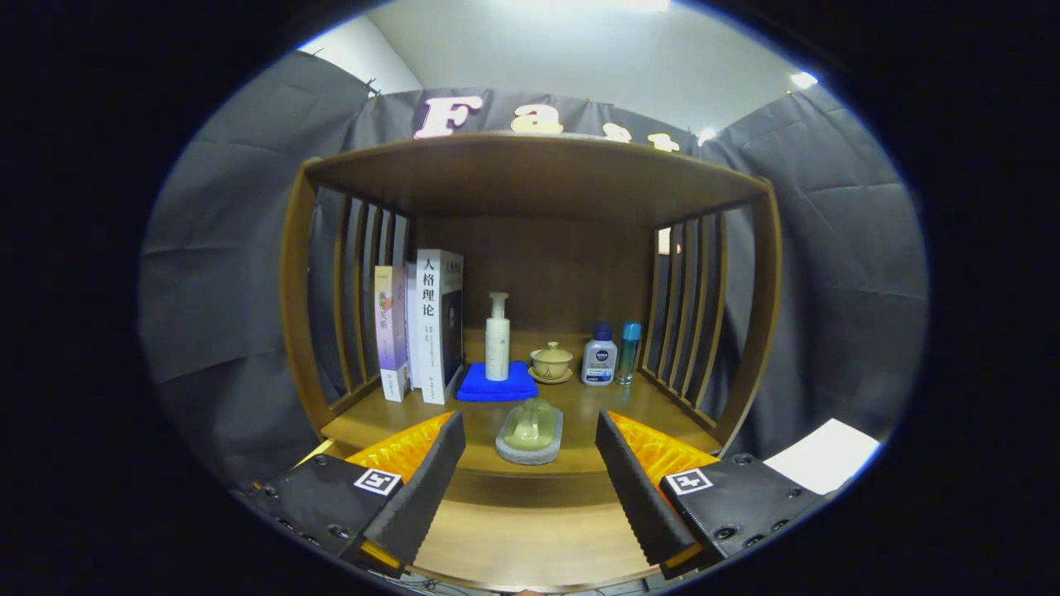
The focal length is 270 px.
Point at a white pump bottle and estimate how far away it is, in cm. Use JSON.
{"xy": [498, 325], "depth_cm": 46.1}
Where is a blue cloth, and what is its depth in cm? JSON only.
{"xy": [480, 390], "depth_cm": 41.2}
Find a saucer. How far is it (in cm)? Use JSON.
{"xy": [550, 382], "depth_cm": 48.5}
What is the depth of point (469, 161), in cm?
24.6
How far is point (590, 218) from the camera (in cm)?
48.9
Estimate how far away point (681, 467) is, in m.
0.077
